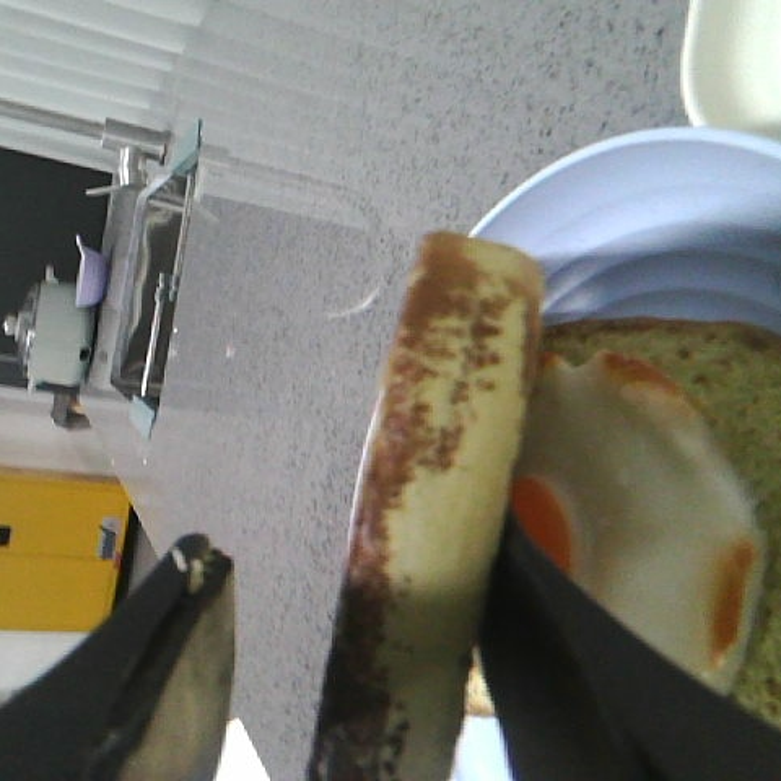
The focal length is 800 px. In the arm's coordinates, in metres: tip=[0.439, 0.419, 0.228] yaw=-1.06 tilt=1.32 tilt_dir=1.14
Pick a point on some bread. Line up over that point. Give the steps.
Bread: at (443, 487)
Going straight down, the gripper lands at: (709, 630)
Offset right in the image ~ 0.031 m (measured in the arm's xy plane; from this camera angle, the point appears left of the landing spot)
Offset up in the image ~ 0.003 m
Image right, in the arm's axes = (cos(yaw), sin(yaw)) = (cos(-1.06), sin(-1.06)) = (0.489, -0.872)
Image up, in the arm's axes = (-sin(yaw), cos(yaw)) = (0.872, 0.489)
Move = offset right * image right + offset up * image up = 0.031 * (0.489, -0.872) + 0.003 * (0.872, 0.489) = (0.018, -0.026) m
New position = tip + move = (0.439, 0.419) + (0.018, -0.026) = (0.457, 0.393) m
Length of the move = sqrt(0.018**2 + (-0.026)**2) = 0.032 m
Lined up before moving (within 0.02 m)? 0.032 >= 0.02, so no
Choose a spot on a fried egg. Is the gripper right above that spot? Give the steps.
Fried egg: at (630, 505)
Going straight down, the gripper lands at: (709, 630)
Offset right in the image ~ -0.010 m
Offset up in the image ~ 0.026 m
Image right, in the arm's axes = (cos(yaw), sin(yaw)) = (cos(-1.06), sin(-1.06)) = (0.489, -0.872)
Image up, in the arm's axes = (-sin(yaw), cos(yaw)) = (0.872, 0.489)
Move = offset right * image right + offset up * image up = -0.010 * (0.489, -0.872) + 0.026 * (0.872, 0.489) = (0.018, 0.021) m
New position = tip + move = (0.439, 0.419) + (0.018, 0.021) = (0.457, 0.440) m
Length of the move = sqrt(0.018**2 + 0.021**2) = 0.028 m
Lined up (within 0.02 m)? 0.028 >= 0.02, so no
